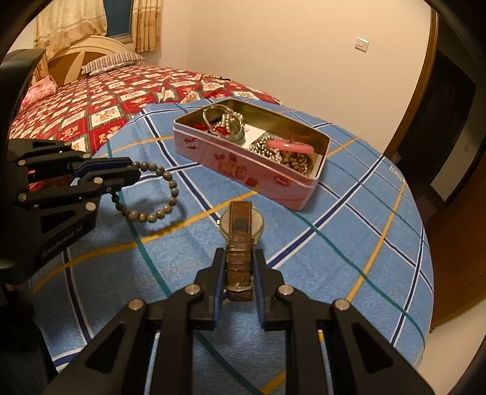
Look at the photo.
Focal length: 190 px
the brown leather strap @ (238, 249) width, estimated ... 1.6 centimetres
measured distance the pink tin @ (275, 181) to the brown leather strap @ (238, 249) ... 10.3 centimetres
